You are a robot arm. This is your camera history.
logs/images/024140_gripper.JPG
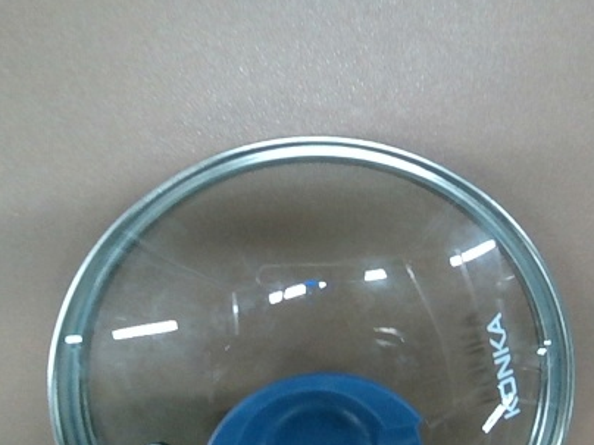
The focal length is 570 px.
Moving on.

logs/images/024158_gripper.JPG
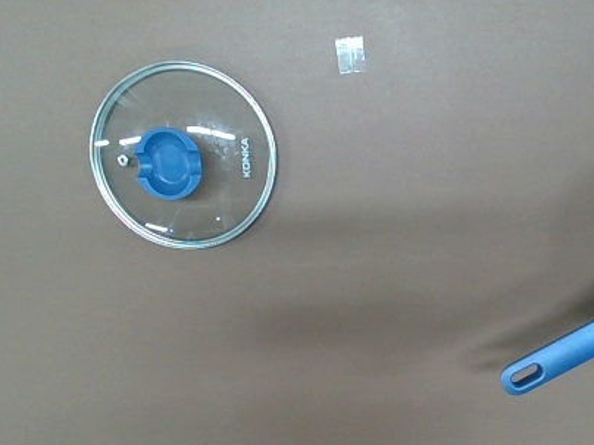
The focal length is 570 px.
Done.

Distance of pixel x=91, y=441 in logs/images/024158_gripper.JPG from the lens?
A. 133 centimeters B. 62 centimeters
B
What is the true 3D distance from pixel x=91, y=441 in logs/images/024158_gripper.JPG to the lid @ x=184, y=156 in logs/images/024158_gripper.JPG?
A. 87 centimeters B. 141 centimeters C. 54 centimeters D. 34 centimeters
D
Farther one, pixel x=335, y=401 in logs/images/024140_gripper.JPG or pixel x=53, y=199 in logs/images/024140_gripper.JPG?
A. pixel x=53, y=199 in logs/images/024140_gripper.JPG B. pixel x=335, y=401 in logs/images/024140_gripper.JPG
A
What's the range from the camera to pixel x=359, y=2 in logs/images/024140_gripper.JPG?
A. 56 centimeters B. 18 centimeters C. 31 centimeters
B
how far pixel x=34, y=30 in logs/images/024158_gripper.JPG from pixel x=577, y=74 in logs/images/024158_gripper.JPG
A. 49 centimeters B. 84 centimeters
A
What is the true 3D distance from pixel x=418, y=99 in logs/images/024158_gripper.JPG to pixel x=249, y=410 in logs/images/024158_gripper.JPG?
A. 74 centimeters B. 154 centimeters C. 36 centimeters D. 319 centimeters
C
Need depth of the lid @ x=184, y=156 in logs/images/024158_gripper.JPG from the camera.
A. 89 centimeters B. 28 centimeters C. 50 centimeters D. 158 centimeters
C
